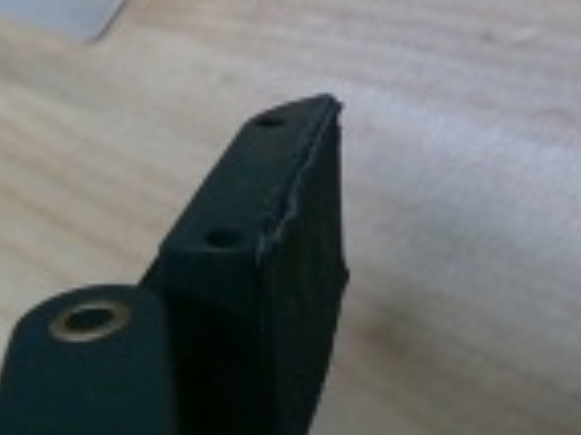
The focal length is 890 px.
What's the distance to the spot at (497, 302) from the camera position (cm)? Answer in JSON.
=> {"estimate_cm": 11.1}
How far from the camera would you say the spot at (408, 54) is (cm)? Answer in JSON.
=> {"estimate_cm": 13.0}
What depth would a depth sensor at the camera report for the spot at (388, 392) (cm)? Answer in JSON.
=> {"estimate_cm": 11.2}
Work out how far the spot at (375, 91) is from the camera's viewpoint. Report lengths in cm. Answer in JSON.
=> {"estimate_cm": 12.9}
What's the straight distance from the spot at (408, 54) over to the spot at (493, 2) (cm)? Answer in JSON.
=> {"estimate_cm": 1.5}
